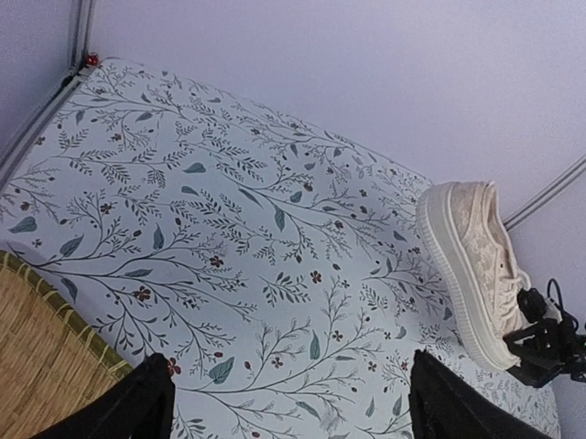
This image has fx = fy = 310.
Measured against the claw, the shoe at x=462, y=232 lies right.
The axial distance from the jaws to the shoe is 188 millimetres.
